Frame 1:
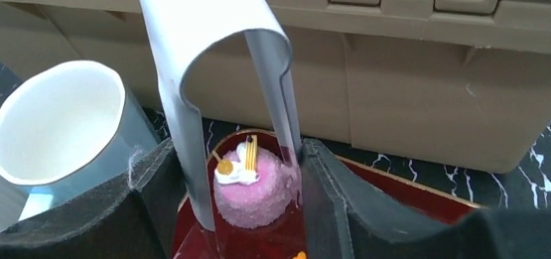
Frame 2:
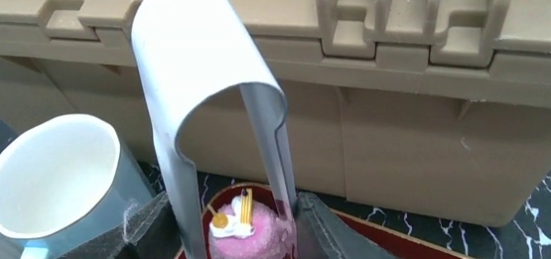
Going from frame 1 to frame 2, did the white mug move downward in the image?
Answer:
Yes
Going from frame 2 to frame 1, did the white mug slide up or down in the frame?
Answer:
Up
